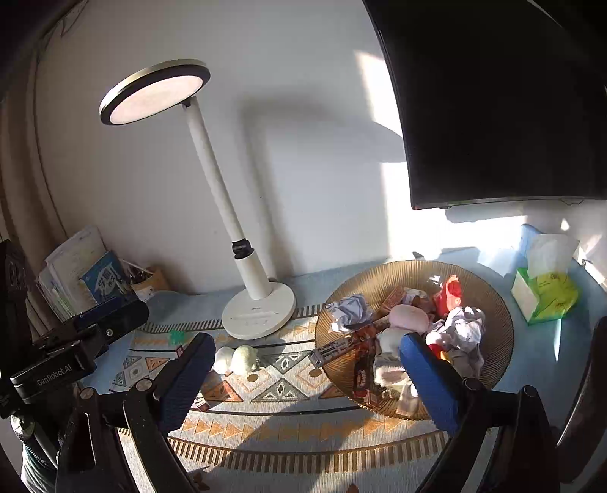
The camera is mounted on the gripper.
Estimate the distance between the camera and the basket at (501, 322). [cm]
22.0 cm.
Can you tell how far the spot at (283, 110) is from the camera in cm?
34.8 cm.
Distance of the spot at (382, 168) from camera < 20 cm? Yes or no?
No.
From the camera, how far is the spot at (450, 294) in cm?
26.8 cm.
